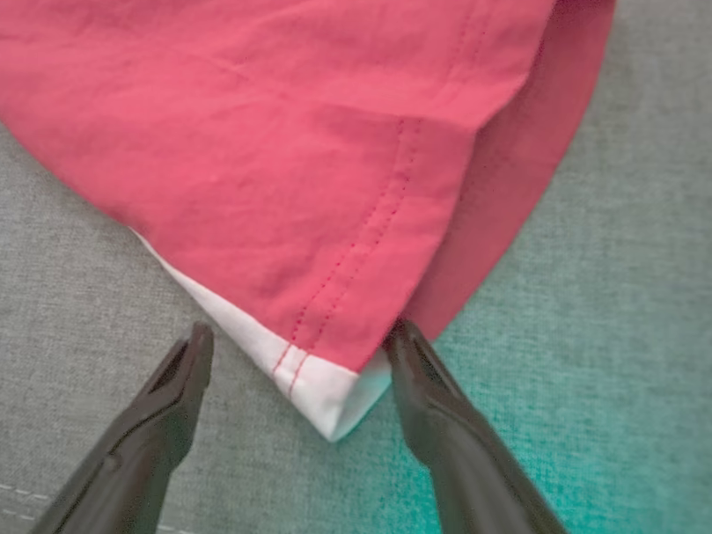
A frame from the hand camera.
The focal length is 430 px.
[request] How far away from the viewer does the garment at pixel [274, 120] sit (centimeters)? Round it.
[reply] 12 centimeters
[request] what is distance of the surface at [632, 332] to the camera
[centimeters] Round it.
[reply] 10 centimeters
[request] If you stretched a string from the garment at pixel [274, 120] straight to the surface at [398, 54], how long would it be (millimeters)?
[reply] 37 millimeters
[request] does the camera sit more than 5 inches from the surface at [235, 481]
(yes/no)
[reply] No
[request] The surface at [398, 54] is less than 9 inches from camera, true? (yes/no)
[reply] Yes
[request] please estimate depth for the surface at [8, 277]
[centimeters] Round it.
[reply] 12 centimeters
